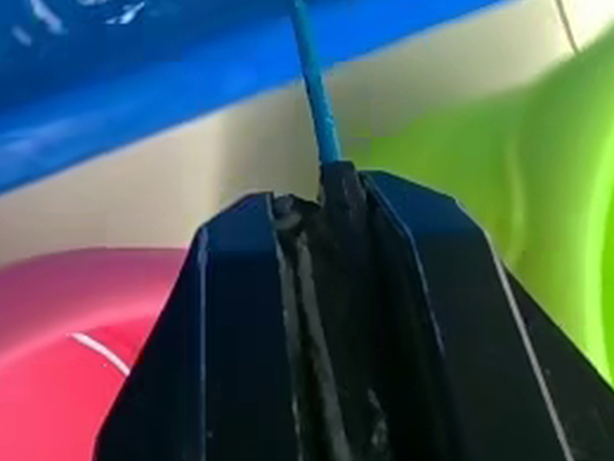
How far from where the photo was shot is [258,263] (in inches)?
2.94

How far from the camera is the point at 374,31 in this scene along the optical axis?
174mm

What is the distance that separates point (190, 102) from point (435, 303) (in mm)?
88

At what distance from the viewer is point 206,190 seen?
0.22 metres

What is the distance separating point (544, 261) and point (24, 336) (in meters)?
0.10

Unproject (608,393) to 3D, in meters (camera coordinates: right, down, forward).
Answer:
(0.021, 0.011, 0.067)

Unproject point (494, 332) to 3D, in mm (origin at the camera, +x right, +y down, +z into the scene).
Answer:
(13, 7, 67)

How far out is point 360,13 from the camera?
0.567ft

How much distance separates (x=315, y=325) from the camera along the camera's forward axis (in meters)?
0.07

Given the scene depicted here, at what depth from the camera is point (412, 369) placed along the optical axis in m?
0.07

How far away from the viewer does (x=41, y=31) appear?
0.19 metres

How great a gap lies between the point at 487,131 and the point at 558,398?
146 millimetres

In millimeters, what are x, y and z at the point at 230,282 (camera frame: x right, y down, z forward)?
(-6, 4, 72)

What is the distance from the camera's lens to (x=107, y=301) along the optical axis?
0.15 metres

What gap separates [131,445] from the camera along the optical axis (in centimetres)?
6.2
